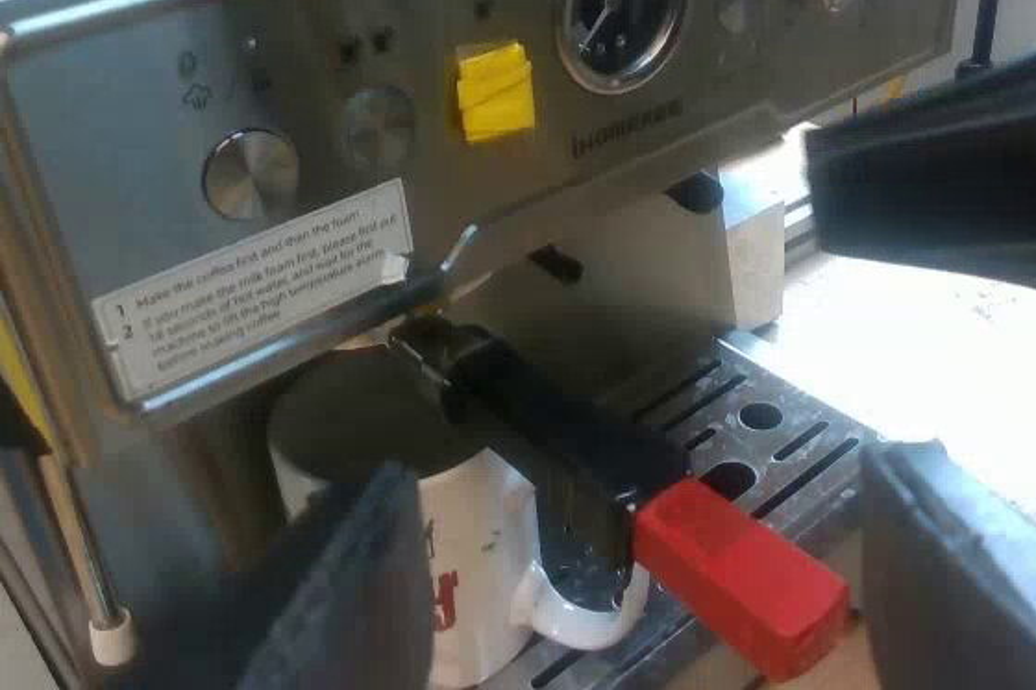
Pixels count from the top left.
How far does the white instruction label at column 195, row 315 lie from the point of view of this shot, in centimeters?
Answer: 22.9 cm
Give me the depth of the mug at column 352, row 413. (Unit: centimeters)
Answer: 34.7 cm
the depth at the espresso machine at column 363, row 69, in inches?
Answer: 9.3 in
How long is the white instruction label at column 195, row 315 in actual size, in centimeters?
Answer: 6.9 cm
